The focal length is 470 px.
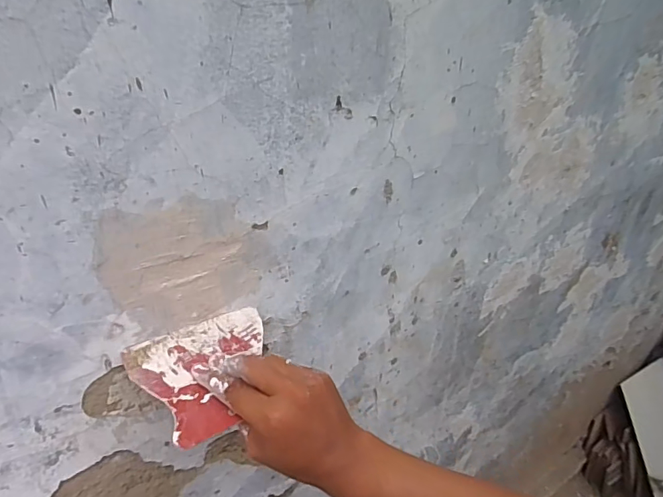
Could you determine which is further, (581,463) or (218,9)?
(581,463)

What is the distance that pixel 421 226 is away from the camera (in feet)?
1.849

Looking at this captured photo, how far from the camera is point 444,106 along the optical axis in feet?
1.617

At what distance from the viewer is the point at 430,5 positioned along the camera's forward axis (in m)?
0.424

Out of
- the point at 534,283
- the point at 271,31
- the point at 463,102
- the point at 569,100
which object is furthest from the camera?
the point at 534,283

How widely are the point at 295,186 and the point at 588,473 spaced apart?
1808 mm

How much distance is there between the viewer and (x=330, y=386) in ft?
1.310

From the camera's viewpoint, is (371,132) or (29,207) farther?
(371,132)

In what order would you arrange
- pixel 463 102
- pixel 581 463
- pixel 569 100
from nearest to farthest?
pixel 463 102, pixel 569 100, pixel 581 463

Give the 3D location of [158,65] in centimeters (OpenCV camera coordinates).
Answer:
(-11.8, -12.5, 32.2)

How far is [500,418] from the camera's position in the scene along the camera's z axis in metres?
1.041

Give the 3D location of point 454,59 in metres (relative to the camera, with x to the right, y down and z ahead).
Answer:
(0.125, -0.192, 0.471)

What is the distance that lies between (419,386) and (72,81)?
633 mm

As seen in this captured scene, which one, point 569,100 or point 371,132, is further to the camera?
point 569,100

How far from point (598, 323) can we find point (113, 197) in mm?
1174

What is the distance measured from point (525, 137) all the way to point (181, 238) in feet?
1.496

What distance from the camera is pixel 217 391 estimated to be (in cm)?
38.6

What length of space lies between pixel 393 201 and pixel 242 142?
0.644 feet

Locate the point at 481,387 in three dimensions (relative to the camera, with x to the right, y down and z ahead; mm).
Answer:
(291, 269, 896)

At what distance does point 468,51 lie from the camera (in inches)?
18.80

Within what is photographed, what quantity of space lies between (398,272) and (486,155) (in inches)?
7.17

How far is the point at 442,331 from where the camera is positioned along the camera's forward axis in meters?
0.709

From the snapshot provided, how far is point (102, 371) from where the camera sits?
40.3 centimetres
